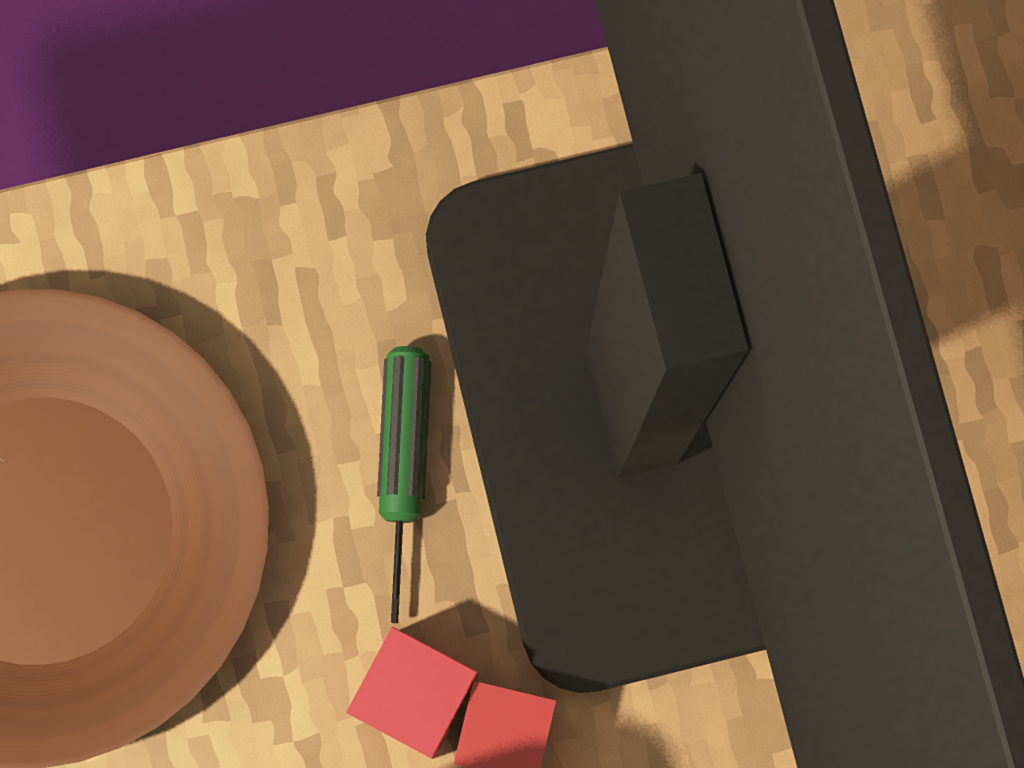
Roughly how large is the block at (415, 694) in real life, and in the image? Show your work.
Actual span ≈ 3.9 cm
Edges: (369, 670), (456, 716)
Apparent span = √((456 - 369)² + (716 - 670)²) = 98 px
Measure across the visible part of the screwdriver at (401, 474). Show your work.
Actual span ≈ 11.4 cm
Edges: (394, 622), (408, 346)
Apparent span = √((408 - 394)² + (622 - 346)²) = 276 px
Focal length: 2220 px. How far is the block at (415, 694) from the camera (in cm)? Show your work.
Distance from the camera = focal length · actual span / apparent span = 2220 · 3.9 / 98 = 88.3 cm
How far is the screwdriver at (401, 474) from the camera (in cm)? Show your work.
Distance from the camera = focal length · actual span / apparent span = 2220 · 11.4 / 276 = 91.7 cm
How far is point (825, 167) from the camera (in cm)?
48.8
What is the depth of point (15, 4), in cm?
177.7
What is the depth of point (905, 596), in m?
0.51
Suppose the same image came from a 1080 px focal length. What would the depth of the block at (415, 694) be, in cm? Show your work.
Distance from the camera = focal length · actual span / apparent span = 1080 · 3.9 / 98 = 43.0 cm
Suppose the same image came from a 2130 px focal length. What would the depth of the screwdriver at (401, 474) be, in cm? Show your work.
Distance from the camera = focal length · actual span / apparent span = 2130 · 11.4 / 276 = 88.0 cm
